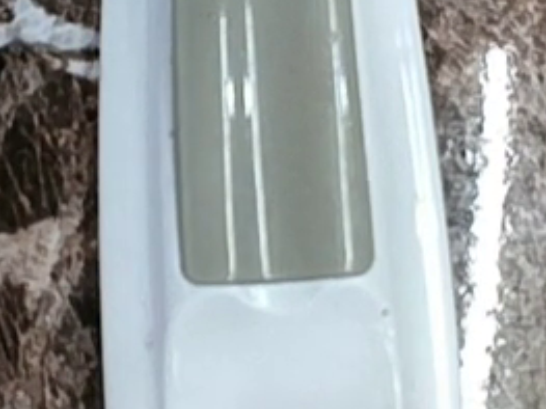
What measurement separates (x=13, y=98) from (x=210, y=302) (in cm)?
5.4

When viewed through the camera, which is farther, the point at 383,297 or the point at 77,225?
the point at 77,225

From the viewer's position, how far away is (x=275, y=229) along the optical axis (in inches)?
3.45

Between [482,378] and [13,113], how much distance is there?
8.8 centimetres

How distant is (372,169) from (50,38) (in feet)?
0.202

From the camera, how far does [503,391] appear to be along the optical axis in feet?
0.353

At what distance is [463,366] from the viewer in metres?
0.108

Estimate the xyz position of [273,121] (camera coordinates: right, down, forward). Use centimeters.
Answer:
(0.0, -1.0, 8.9)

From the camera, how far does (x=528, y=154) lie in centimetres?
11.6

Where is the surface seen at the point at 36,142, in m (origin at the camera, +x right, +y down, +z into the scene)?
(-0.039, -0.010, 0.113)

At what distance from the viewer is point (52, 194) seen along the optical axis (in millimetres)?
111

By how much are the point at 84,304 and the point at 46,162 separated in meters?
0.024

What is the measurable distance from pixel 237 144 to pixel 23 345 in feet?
0.162

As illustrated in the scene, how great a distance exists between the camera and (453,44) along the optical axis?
4.69 inches

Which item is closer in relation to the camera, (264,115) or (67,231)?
(264,115)

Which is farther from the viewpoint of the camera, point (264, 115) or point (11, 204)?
point (11, 204)

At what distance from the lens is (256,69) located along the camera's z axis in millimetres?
89

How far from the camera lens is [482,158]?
0.115m

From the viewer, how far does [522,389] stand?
0.108 metres

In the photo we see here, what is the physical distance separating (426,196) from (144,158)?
38mm

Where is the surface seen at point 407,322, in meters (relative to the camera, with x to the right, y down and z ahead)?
(0.017, 0.015, 0.090)
